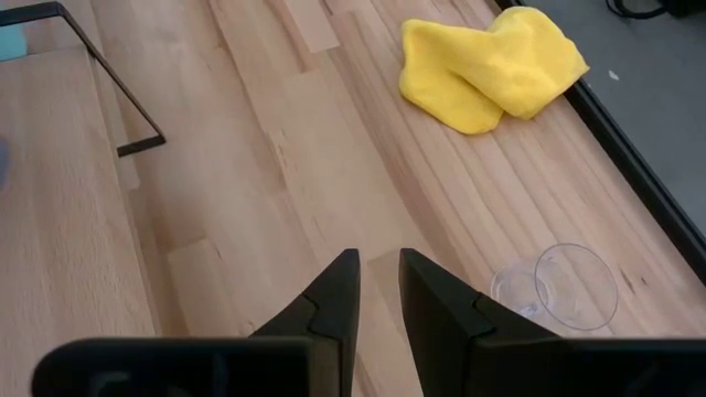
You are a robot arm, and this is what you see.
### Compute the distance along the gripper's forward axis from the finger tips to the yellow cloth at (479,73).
~35.1 cm

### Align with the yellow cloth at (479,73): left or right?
Right

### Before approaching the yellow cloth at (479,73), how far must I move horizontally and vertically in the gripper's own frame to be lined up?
14.0 cm to the right, 5.0 cm up

